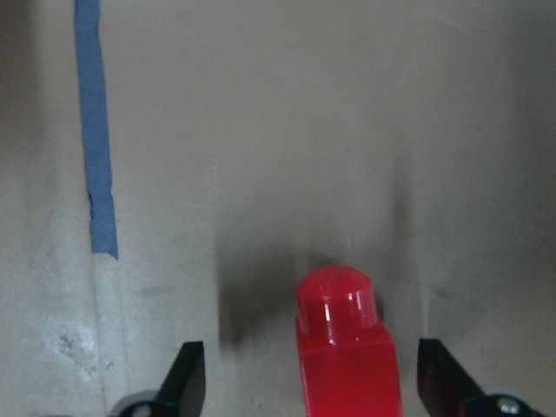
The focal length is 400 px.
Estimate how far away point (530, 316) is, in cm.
16.1
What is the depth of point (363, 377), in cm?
13.0
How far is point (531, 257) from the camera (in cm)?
15.9
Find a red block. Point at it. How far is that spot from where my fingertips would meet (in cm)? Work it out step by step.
Where the fingertips would meet: pixel (309, 353), depth ≈ 16.0 cm
Red block: pixel (350, 378), depth ≈ 13.0 cm
Forward = object depth − fingertip depth = 13.0 − 16.0 = -3.0 cm
Right of the fingertips ≈ 1.1 cm
Down from the fingertips ≈ -0.3 cm
Straight-line distance = √(forward² + right² + down²) = √((-3.0)² + 1.1² + (-0.3)²) = 3.2 cm
